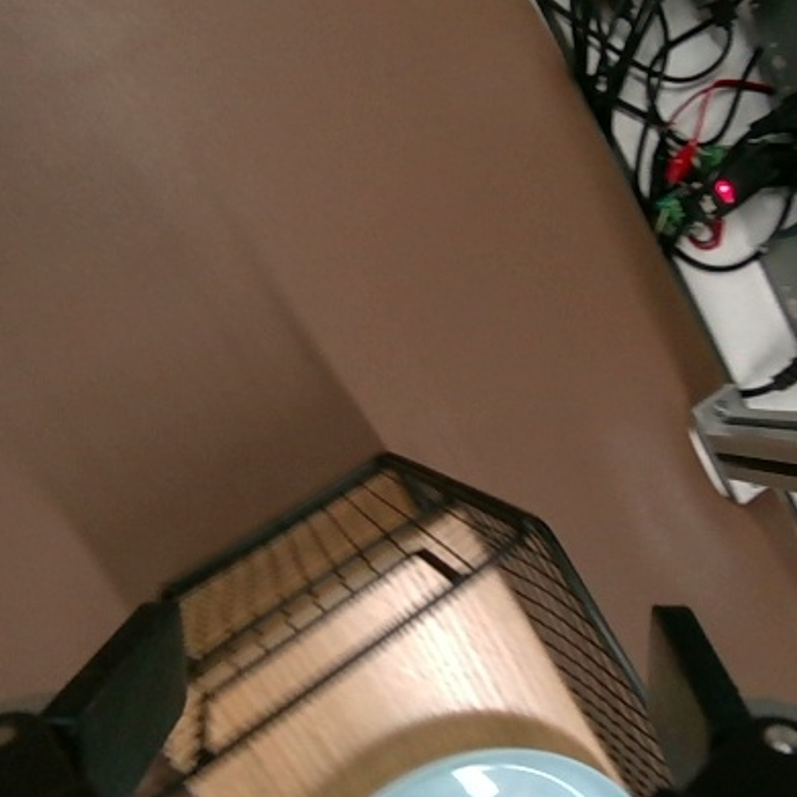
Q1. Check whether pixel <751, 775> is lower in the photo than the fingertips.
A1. yes

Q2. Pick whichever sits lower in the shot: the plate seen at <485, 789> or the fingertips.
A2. the plate seen at <485, 789>

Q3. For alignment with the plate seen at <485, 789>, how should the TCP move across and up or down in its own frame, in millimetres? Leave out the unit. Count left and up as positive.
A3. (-18, -147)

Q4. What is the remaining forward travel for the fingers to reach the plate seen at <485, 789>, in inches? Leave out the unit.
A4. 6.7

